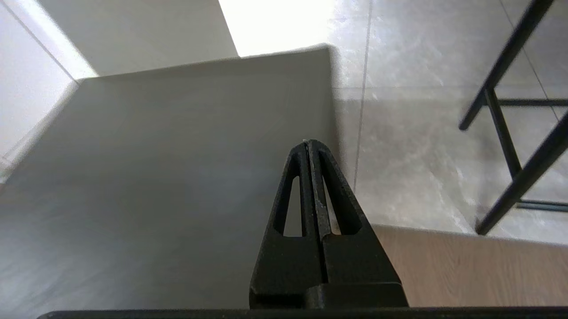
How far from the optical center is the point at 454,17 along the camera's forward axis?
137.4 centimetres

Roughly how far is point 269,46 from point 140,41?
37.35 inches

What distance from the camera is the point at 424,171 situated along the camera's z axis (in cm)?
89.7

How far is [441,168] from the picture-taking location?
0.893 metres

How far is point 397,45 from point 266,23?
2.537 ft

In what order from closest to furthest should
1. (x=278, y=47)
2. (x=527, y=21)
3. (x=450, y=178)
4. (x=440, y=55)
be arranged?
1. (x=527, y=21)
2. (x=450, y=178)
3. (x=440, y=55)
4. (x=278, y=47)

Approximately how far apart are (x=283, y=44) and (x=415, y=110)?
2.596 ft

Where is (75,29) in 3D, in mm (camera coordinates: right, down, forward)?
(-387, -246, 525)

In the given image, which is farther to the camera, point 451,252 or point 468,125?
point 468,125

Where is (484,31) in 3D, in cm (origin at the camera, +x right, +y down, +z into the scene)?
(89.8, -58.7, 127.3)

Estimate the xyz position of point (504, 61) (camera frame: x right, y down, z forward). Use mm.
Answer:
(563, -257, 728)

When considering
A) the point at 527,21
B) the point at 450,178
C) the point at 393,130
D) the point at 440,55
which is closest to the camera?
the point at 527,21

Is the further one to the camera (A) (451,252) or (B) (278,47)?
(B) (278,47)

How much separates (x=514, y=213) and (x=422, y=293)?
13.72 inches

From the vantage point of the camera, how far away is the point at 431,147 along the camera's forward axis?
3.110 feet

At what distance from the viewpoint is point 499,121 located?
2.416 ft

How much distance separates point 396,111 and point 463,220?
0.461m

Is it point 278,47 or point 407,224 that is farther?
point 278,47

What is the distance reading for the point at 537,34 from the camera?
1195mm

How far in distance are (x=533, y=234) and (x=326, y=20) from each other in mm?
1351

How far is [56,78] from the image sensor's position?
1.440 metres

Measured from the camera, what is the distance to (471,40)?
4.091ft

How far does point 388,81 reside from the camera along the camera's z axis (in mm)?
1184
